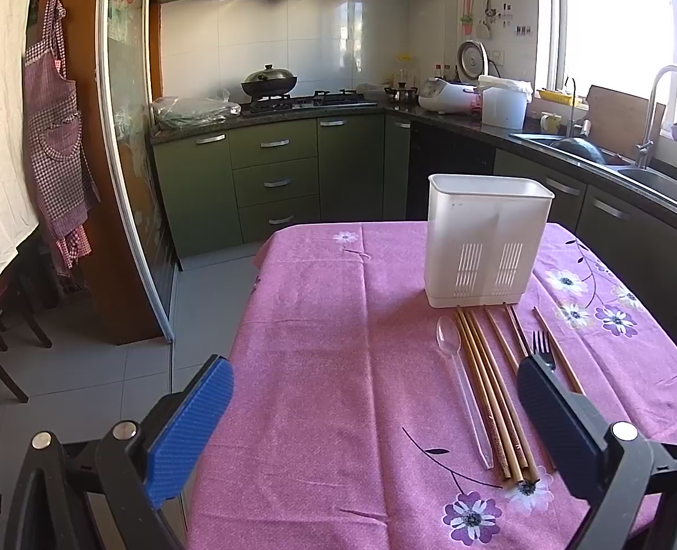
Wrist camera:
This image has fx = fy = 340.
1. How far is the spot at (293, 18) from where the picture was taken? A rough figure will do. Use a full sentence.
The spot at (293, 18) sits 174 cm from the camera.
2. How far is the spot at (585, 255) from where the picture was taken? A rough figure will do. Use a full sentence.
The spot at (585, 255) sits 50 cm from the camera.
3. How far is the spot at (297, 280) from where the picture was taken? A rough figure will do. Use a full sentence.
The spot at (297, 280) sits 49 cm from the camera.
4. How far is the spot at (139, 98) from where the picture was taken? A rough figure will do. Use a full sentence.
The spot at (139, 98) sits 130 cm from the camera.
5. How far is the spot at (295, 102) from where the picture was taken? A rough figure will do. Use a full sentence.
The spot at (295, 102) sits 183 cm from the camera.
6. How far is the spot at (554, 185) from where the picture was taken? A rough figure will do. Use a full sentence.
The spot at (554, 185) sits 84 cm from the camera.
